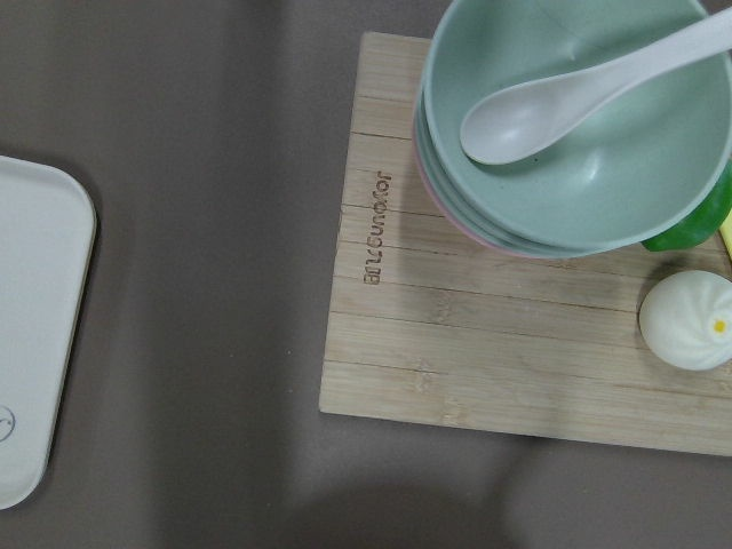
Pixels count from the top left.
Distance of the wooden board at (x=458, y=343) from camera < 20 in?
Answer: yes
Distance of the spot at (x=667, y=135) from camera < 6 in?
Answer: no
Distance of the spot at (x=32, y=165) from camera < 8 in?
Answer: no
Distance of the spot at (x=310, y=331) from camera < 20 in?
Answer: yes
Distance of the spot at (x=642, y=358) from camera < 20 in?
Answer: yes
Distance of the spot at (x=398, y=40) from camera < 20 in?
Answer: yes
